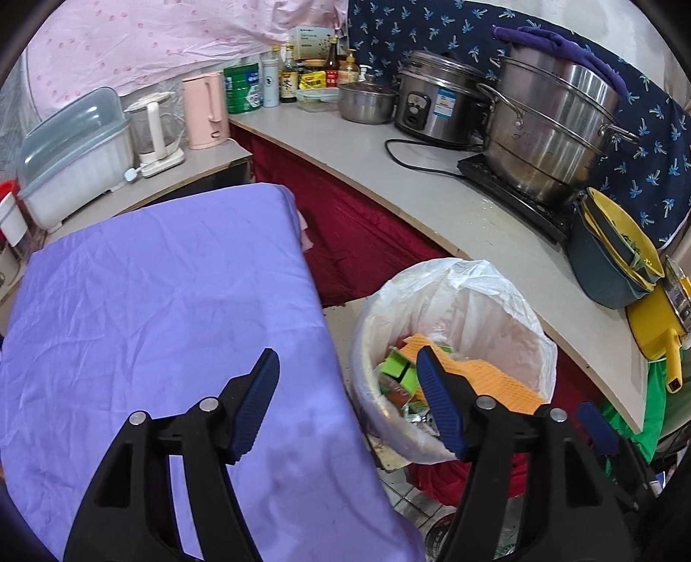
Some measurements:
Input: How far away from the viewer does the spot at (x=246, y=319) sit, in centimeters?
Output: 30.2 cm.
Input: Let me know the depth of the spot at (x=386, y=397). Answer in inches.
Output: 10.1 in.
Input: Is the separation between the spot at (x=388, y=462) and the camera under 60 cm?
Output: Yes.
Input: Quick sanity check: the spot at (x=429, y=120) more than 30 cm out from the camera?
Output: Yes.
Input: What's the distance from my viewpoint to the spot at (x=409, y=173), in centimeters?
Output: 50.5 cm.
